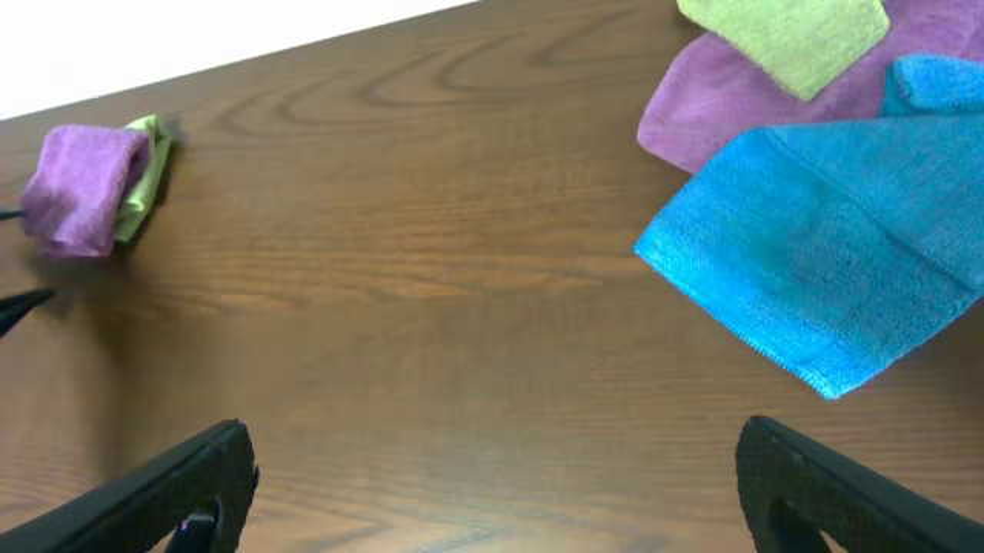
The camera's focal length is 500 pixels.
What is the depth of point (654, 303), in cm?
37.4
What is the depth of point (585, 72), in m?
0.473
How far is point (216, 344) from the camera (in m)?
0.482
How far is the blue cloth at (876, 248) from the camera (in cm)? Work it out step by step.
Real size ~ 16.4 cm
Endpoints: (785, 126), (938, 330)
Size in pixels = sqrt((938 - 785)**2 + (330 - 126)**2) = 255 px
Distance = focal length * real size / size in pixels = 500 * 16.4 / 255 = 32.2 cm
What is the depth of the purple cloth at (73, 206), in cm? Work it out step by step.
Real size ~ 15.6 cm
Endpoints: (53, 256), (105, 128)
Size in pixels = sqrt((105 - 53)**2 + (256 - 128)**2) = 138 px
Distance = focal length * real size / size in pixels = 500 * 15.6 / 138 = 56.5 cm
